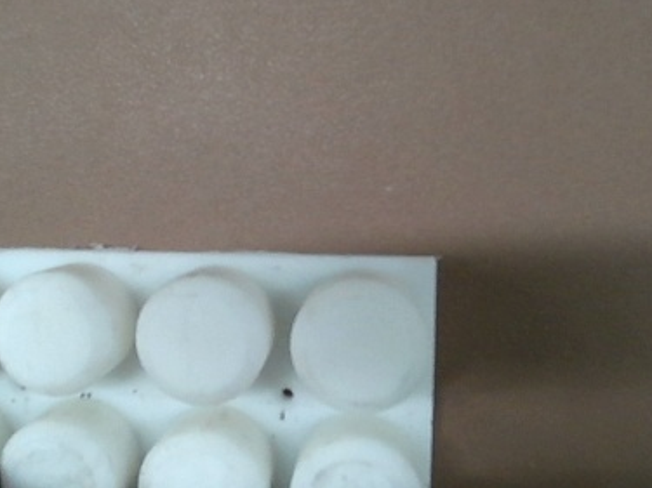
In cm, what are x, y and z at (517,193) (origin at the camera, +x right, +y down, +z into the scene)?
(4.1, -1.1, 15.0)

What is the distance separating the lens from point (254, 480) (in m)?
0.127

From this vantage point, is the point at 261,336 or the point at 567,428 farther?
the point at 567,428

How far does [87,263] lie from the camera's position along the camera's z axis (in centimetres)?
13.4

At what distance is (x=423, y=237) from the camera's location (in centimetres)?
15.2

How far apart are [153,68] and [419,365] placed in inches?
3.50

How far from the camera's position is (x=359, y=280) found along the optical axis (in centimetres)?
12.4

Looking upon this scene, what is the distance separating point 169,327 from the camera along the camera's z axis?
12.2cm

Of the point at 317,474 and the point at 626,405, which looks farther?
the point at 626,405

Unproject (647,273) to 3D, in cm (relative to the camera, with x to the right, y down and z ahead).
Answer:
(6.8, 0.6, 15.0)

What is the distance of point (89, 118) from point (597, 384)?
12.9 centimetres

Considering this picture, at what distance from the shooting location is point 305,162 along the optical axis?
0.498ft

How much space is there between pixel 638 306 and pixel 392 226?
0.180ft

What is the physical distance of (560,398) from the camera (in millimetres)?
153

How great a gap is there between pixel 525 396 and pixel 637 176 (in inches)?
2.08

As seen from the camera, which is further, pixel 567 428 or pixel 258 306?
pixel 567 428

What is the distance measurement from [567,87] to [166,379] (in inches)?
4.04

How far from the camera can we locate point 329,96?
0.151m

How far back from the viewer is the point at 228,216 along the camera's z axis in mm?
154

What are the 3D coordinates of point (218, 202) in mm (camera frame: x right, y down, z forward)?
(-25, -10, 154)

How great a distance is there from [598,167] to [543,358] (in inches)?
1.68
